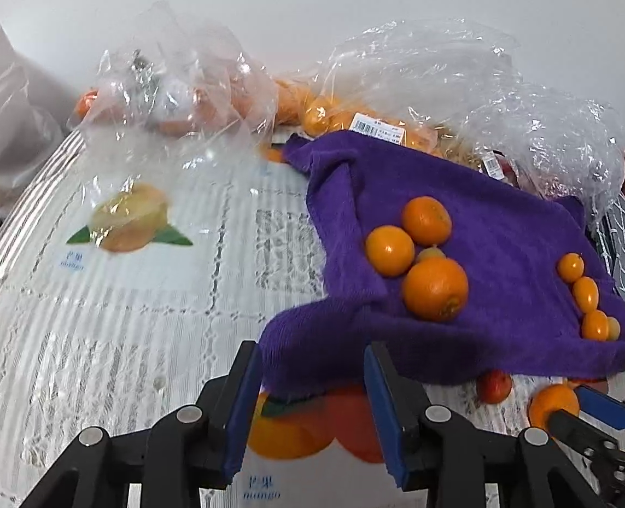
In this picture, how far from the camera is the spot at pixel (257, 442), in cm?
13.9

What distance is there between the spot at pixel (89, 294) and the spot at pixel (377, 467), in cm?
18.6

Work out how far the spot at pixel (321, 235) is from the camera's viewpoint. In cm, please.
23.8

